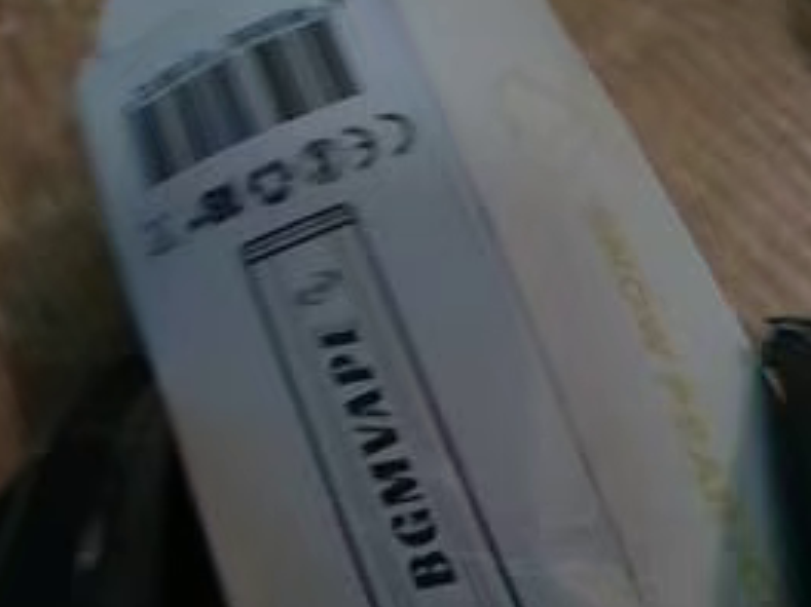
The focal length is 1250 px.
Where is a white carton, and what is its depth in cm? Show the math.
Pixel: (448, 346)
Endpoints: (214, 547), (754, 372)
Size in pixels = √((754 − 214)² + (547 − 372)²) = 568 px
True size ≈ 4.4 cm
Depth = focal length × true size / size in pixels = 1250 × 4.4 / 568 = 9.7 cm
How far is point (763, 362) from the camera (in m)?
0.104
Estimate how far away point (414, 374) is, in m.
0.092
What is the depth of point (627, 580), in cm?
8.8
